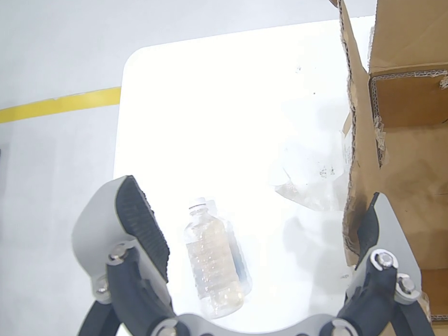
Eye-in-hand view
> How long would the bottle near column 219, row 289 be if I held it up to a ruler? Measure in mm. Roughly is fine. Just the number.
192
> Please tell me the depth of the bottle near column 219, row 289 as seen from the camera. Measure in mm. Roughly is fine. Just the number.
363
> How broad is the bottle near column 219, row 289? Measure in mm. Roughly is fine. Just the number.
66
